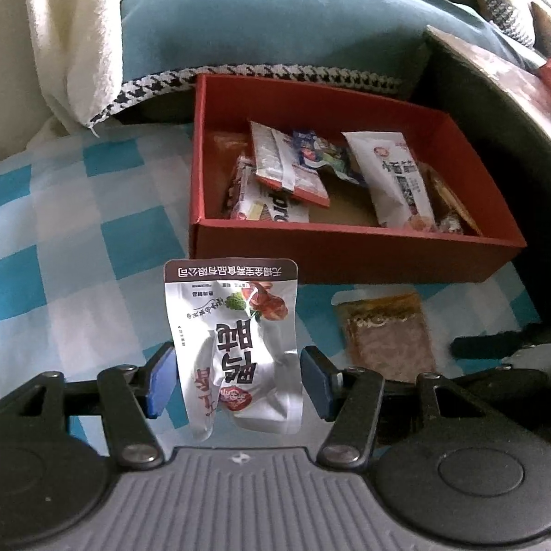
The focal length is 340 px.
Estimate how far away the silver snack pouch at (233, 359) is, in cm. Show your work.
Physical size ≈ 7.9 cm
Endpoints: (229, 259), (237, 424)
Apparent size = √((237 − 229)² + (424 − 259)²) = 165 px
Depth = focal length × physical size / apparent size = 340 × 7.9 / 165 = 16.3 cm
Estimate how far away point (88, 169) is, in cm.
28.8
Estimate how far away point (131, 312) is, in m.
0.232
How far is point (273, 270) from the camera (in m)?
0.171
